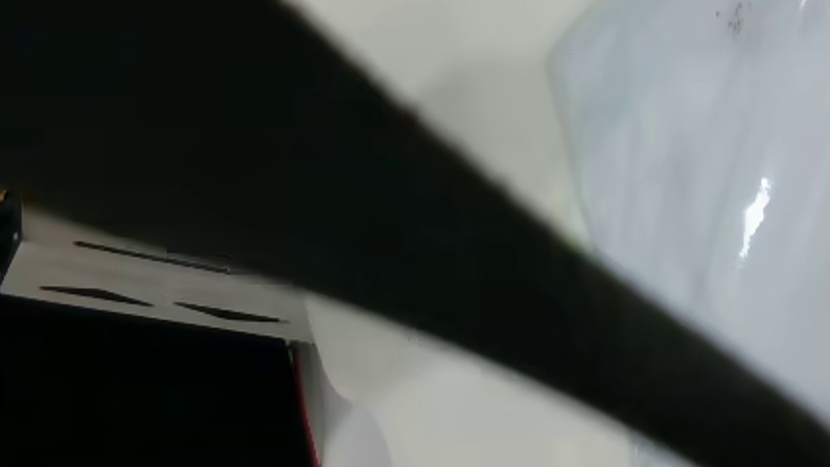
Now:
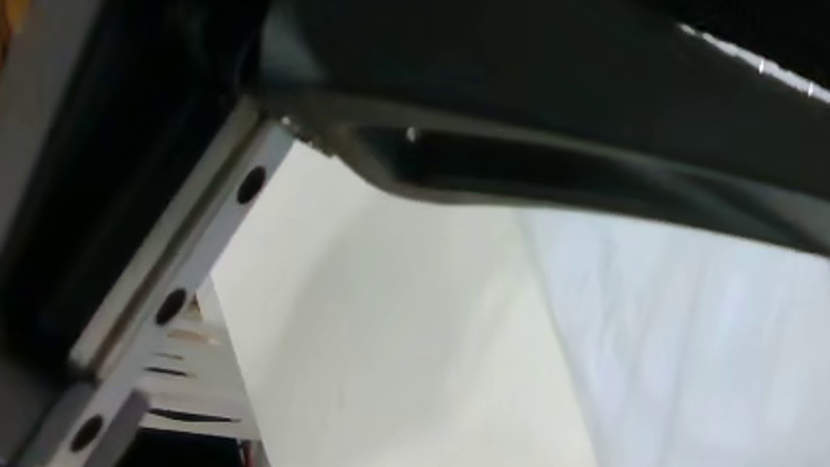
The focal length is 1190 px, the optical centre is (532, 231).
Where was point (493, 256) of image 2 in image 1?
[565, 161]
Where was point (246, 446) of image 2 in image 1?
[295, 347]
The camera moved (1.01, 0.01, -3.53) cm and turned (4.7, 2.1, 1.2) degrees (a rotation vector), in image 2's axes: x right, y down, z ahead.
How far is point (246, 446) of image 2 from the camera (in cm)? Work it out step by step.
Match in image 1: (295, 347)
Lens distortion: small
Corrected for the turn = (295, 347) rotated by (-4.7, -2.1, -1.2) degrees = (250, 453)
Disparity in y = 453 - 446 = 7 px, too small to triangulate
Estimated depth ≈ 114.7 cm
